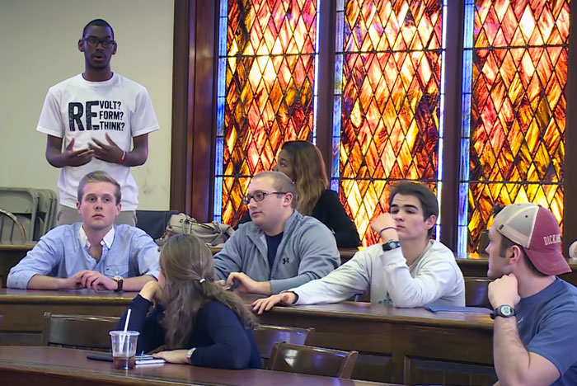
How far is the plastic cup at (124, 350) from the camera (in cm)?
449.5
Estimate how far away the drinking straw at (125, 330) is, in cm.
448.9
